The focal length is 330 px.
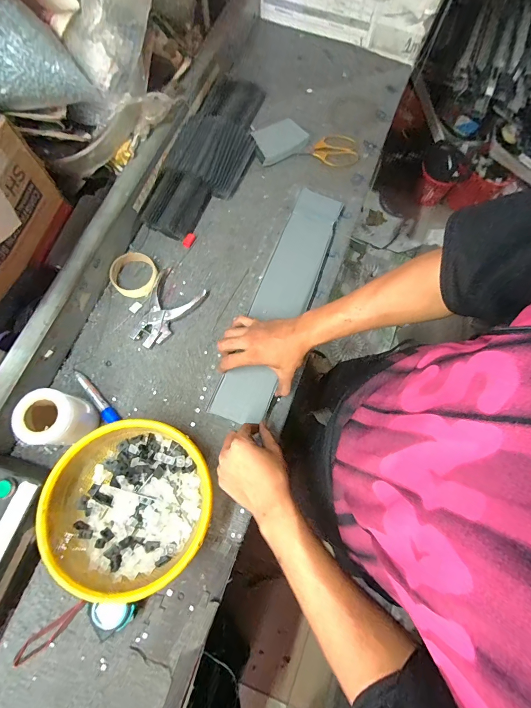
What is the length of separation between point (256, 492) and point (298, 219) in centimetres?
53.4

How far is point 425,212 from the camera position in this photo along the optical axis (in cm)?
170.8

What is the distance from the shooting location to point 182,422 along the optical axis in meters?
0.577

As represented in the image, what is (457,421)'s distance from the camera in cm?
25.2

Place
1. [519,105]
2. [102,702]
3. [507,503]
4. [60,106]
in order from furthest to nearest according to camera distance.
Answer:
[519,105] → [60,106] → [102,702] → [507,503]

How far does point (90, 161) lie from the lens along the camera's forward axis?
61.7cm

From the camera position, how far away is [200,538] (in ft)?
1.508

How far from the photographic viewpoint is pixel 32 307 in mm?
591

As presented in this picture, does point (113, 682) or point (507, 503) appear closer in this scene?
point (507, 503)

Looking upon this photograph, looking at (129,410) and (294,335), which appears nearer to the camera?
(294,335)

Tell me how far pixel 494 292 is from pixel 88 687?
0.750 meters

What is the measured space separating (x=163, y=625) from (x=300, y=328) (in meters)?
0.495

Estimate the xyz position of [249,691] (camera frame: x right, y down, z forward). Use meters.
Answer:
(-0.055, 1.187, 1.151)

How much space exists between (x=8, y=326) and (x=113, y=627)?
0.494 metres

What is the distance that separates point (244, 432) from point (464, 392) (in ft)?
0.963

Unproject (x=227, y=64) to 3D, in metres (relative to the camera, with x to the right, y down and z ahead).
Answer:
(-0.090, -0.679, 0.768)

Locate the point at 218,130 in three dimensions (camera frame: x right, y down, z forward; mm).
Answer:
(-102, -479, 702)

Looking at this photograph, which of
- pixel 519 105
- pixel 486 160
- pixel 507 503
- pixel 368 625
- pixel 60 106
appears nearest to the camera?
pixel 507 503

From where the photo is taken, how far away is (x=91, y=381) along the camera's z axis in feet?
1.914

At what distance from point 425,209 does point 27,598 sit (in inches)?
79.87

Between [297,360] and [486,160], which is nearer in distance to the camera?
[297,360]

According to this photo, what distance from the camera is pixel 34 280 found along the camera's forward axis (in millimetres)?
589

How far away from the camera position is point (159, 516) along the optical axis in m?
0.505
